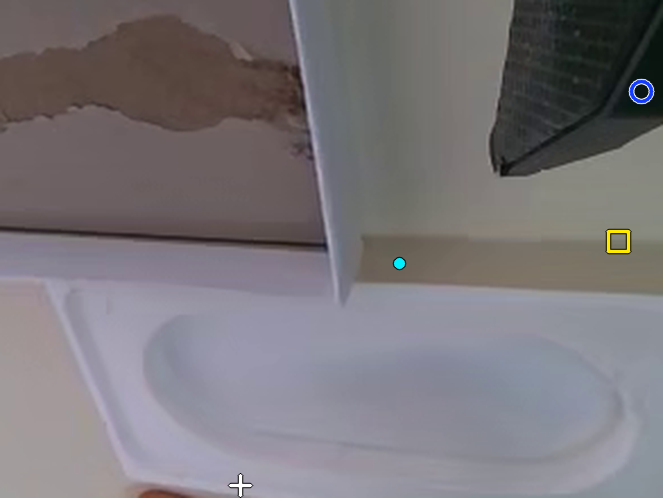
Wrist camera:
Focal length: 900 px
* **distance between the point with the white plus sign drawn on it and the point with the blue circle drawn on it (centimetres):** 24.6
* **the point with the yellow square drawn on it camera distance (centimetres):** 21.5
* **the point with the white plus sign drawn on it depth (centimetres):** 29.4
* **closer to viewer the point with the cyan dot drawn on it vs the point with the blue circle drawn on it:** point with the blue circle drawn on it
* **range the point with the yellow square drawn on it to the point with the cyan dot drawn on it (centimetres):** 5.5
